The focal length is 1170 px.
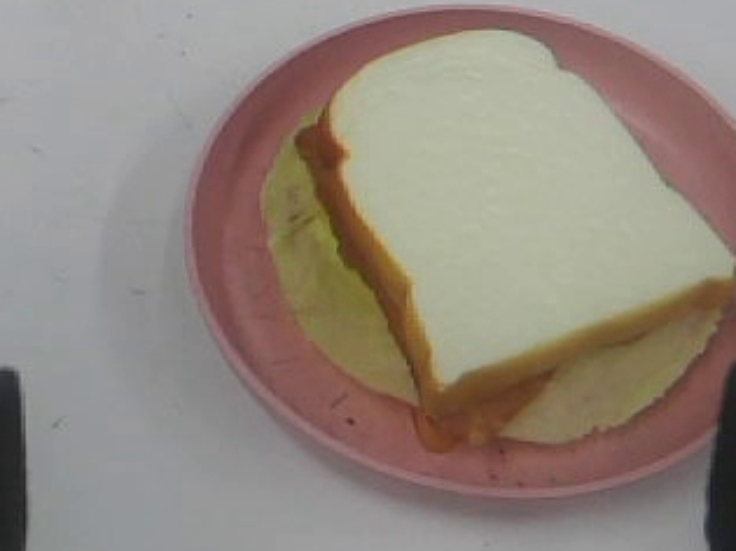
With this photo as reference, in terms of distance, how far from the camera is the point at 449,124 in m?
0.399

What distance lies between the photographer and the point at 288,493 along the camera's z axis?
0.378 metres

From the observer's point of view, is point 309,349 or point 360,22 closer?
point 309,349

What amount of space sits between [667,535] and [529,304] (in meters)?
0.084

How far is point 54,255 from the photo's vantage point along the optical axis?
0.428 metres

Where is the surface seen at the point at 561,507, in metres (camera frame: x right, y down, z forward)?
(0.061, 0.072, 0.377)

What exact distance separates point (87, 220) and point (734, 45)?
279 millimetres

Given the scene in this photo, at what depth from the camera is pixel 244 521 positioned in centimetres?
37.3

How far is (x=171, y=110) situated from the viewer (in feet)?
1.535

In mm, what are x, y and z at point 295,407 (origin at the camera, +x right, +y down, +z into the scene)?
(-24, 43, 387)

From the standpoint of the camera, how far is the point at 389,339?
14.95 inches

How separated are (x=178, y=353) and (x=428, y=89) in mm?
126

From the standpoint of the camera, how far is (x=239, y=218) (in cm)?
42.5

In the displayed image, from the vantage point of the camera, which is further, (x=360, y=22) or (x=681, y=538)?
(x=360, y=22)

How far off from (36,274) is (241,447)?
0.338ft

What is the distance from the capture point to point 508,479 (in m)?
0.375
